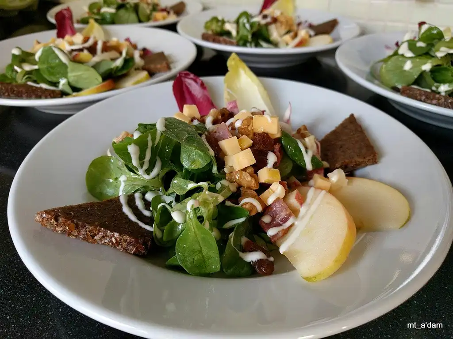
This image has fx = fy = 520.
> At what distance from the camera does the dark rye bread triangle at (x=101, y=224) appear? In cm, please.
31 centimetres.
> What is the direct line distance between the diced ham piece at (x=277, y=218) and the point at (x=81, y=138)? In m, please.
0.17 metres.
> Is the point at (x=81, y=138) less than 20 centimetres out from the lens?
No.
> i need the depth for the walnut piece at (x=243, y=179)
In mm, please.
334 millimetres.
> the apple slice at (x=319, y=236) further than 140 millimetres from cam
Yes.
